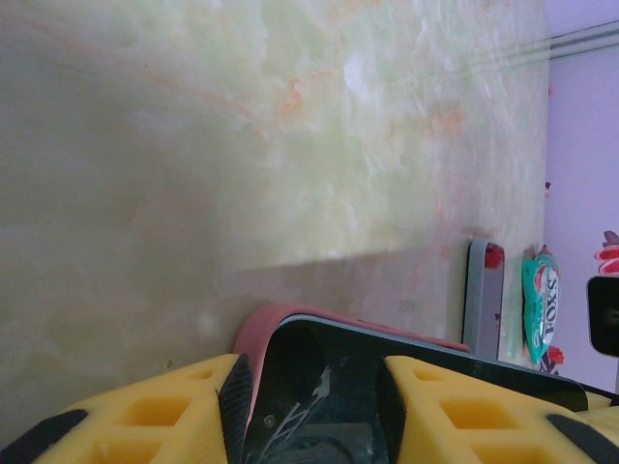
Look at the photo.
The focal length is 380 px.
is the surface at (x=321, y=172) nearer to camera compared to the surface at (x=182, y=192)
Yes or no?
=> No.
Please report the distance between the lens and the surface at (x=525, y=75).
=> 46.2 cm.
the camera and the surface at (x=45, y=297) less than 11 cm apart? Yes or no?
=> Yes.
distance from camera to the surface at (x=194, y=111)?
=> 9.2 cm.
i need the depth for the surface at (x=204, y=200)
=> 9.5 cm.
